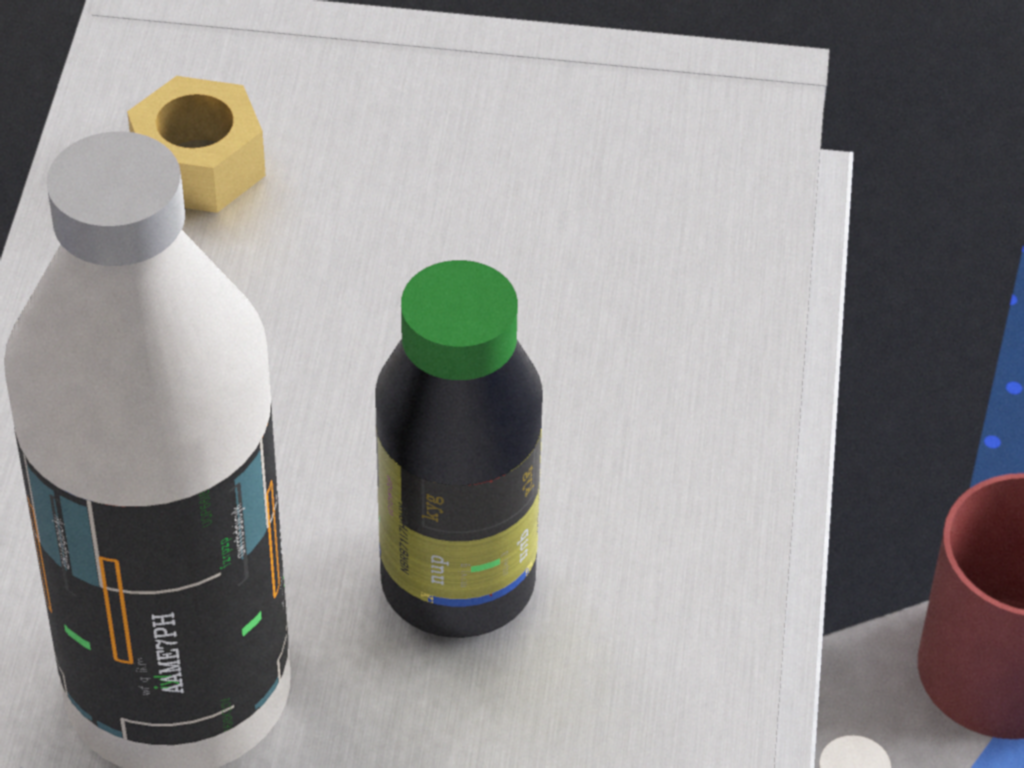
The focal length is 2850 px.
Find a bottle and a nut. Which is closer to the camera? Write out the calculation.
Bottle: at (458, 455), depth ≈ 74.0 cm
Nut: at (211, 121), depth ≈ 92.2 cm
Compare the depths: 74.0 < 92.2
Answer: bottle
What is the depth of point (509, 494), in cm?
75.9
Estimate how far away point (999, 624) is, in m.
1.416
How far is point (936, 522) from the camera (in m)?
2.123
